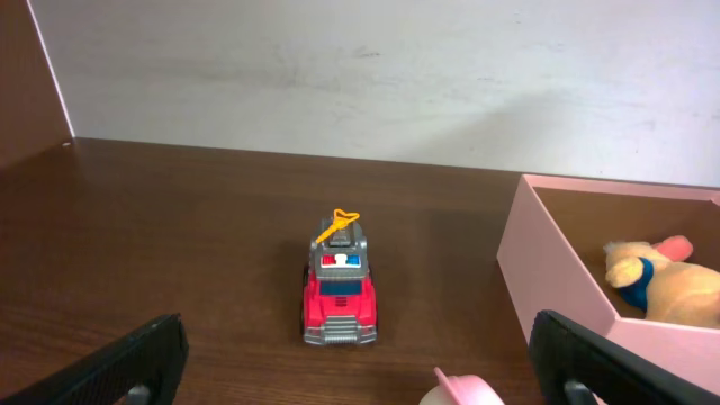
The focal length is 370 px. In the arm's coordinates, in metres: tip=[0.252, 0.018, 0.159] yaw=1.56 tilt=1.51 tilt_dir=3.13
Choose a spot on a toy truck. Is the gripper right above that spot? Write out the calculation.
Toy truck: pixel (339, 321)
Going straight down, the gripper lands: below the image
Gap right in the image ≈ -0.008 m
Gap up in the image ≈ 0.131 m
Image right, in the arm's axes = (cos(yaw), sin(yaw)) = (cos(1.56), sin(1.56)) = (0.011, 1.000)
Image up, in the arm's axes = (-sin(yaw), cos(yaw)) = (-1.000, 0.011)
Move = gap right × image right + gap up × image up = -0.008 × (0.011, 1.000) + 0.131 × (-1.000, 0.011) = (-0.131, -0.007) m
Goal = tip + move = (0.252, 0.018) + (-0.131, -0.007) = (0.121, 0.011) m
Distance to move = √((-0.131)² + (-0.007)²) = 0.131 m
Lined up (within 0.02 m)? 0.131 ≥ 0.02, so no
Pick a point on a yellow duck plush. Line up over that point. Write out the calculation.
Yellow duck plush: pixel (671, 287)
Going straight down, the gripper lands: below the image
Gap right in the image ≈ 0.267 m
Gap up in the image ≈ 0.163 m
Image right, in the arm's axes = (cos(yaw), sin(yaw)) = (cos(1.56), sin(1.56)) = (0.011, 1.000)
Image up, in the arm's axes = (-sin(yaw), cos(yaw)) = (-1.000, 0.011)
Move = gap right × image right + gap up × image up = 0.267 × (0.011, 1.000) + 0.163 × (-1.000, 0.011) = (-0.160, 0.269) m
Goal = tip + move = (0.252, 0.018) + (-0.160, 0.269) = (0.092, 0.287) m
Distance to move = √((-0.160)² + 0.269²) = 0.313 m
Lined up before the move (within 0.02 m)? 0.313 ≥ 0.02, so no
